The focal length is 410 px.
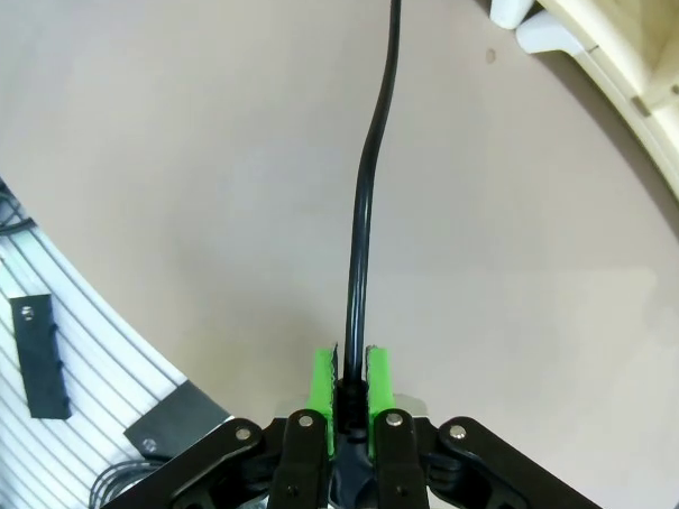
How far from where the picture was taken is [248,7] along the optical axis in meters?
0.28

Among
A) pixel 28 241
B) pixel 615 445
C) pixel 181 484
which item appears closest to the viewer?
pixel 181 484

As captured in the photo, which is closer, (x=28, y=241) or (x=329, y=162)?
(x=329, y=162)

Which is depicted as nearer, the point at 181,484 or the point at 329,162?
the point at 181,484

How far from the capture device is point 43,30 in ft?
0.85

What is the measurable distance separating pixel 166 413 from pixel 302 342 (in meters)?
0.23

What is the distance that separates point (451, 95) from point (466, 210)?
9.4 centimetres

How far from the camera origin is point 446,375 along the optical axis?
293 millimetres

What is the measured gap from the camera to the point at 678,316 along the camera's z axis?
1.084 feet

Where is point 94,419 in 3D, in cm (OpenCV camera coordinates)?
(-28.6, 19.1, 38.6)

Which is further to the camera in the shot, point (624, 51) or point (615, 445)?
point (615, 445)

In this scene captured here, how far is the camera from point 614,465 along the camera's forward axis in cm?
31.4

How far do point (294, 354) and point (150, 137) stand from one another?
191 mm

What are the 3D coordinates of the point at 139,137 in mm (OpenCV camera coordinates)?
(-149, -88, 270)

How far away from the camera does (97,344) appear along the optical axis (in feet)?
1.28

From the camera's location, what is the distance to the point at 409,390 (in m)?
0.29

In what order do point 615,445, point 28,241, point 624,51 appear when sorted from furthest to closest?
1. point 28,241
2. point 615,445
3. point 624,51

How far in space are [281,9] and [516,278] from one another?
0.945ft

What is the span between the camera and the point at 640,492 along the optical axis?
320 mm

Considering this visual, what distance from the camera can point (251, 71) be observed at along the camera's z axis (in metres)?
0.28

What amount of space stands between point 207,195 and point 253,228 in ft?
0.13

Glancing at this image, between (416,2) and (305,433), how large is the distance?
1.118 feet

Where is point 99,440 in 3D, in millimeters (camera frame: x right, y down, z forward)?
(-284, 217, 385)
